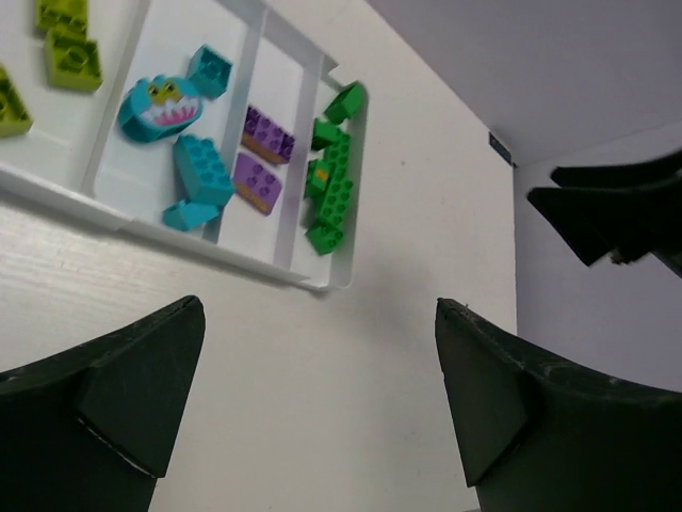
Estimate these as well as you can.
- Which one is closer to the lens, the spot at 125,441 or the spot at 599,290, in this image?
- the spot at 125,441
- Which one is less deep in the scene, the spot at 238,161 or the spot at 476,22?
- the spot at 238,161
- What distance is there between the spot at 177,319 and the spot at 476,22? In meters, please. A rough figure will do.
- 0.68 m
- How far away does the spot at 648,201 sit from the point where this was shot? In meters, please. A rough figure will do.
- 0.30 m
